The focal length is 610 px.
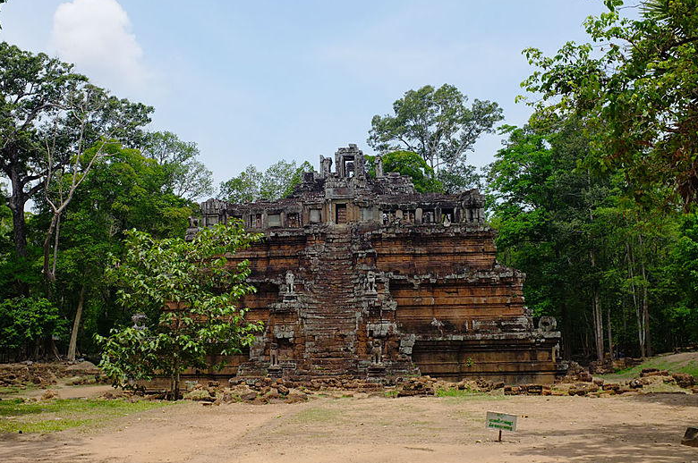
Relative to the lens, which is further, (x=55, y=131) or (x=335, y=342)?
(x=55, y=131)

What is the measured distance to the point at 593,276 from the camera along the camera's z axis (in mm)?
32645

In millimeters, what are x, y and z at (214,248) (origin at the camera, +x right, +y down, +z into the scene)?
(-3932, 508, 17750)

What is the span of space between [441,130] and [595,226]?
25.7m

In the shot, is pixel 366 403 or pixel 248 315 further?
pixel 248 315

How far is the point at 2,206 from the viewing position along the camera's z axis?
39.3 m

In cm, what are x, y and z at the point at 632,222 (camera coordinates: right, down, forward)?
(1449, -49, 3187)

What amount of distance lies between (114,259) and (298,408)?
7197mm

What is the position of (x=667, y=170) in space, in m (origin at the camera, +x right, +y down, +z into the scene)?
(5.57, -1.08, 10.90)

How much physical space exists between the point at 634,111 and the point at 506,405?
28.3 ft

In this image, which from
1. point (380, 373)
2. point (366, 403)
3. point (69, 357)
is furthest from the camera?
point (69, 357)

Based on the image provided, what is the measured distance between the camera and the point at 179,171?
49367 mm

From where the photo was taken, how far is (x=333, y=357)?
2168cm

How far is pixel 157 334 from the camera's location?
17240mm

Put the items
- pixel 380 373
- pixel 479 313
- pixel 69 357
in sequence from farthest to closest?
pixel 69 357 → pixel 479 313 → pixel 380 373

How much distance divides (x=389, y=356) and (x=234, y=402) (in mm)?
6303

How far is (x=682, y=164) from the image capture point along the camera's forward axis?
34.8ft

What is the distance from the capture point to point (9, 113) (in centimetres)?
3613

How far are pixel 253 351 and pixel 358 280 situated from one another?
18.4 ft

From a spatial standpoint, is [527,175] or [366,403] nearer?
[366,403]

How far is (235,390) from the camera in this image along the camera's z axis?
60.8ft

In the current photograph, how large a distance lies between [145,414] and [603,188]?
89.1ft

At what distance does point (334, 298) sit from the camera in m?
24.8
